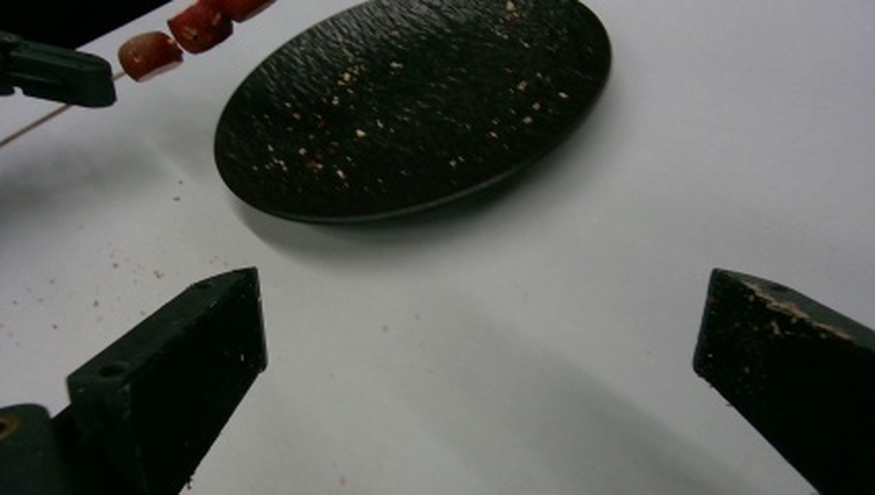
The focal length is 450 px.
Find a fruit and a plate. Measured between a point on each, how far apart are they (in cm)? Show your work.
Fruit: at (149, 54), depth ~ 22.7 cm
Plate: at (413, 114), depth ~ 23.3 cm
Offset across the image ~ 13.8 cm
Depth offset = 23.3 - 22.7 = 0.6 cm
Total distance = sqrt(offset across the image**2 + depth offset**2) = sqrt(13.8**2 + 0.6**2) = 13.8 cm
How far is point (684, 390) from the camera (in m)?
0.13
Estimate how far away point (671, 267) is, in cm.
15.7
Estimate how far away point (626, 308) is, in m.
0.15
